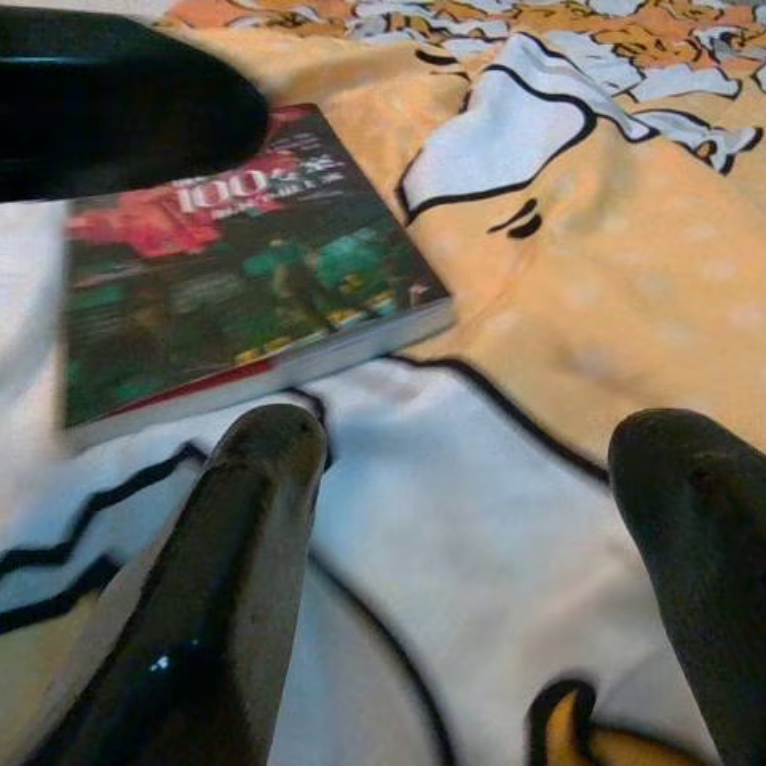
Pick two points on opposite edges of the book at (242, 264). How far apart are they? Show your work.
True size ≈ 13.7 cm
Edges: (65, 332), (389, 209)
Size in pixels = √((389 - 65)² + (332 - 209)²) = 347 px
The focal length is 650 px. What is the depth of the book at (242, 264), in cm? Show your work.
Distance = focal length · true size / size in pixels = 650 · 13.7 / 347 = 25.7 cm
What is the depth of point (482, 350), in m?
0.204
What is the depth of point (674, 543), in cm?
8.5
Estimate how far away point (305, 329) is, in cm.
22.7
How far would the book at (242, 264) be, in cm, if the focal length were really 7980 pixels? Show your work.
Distance = focal length · true size / size in pixels = 7980 · 13.7 / 347 = 315.1 cm
